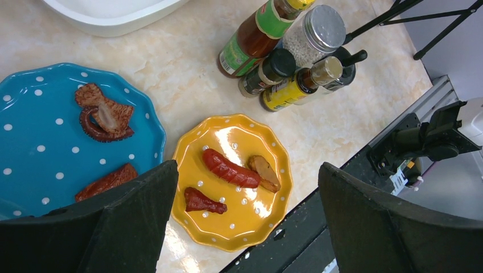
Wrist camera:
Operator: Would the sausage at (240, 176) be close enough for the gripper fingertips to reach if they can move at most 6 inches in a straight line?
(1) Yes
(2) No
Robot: 2
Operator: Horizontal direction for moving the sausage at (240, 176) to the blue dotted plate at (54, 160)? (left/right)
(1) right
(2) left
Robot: 2
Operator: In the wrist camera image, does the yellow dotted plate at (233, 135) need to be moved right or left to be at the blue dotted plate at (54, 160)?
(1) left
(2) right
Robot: 1
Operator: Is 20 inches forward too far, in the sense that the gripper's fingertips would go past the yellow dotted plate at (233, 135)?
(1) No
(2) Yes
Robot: 2
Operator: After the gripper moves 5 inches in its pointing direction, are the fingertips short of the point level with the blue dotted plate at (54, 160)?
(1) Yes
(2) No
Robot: 2
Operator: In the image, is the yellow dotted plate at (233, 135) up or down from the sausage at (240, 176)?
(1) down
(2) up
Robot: 2
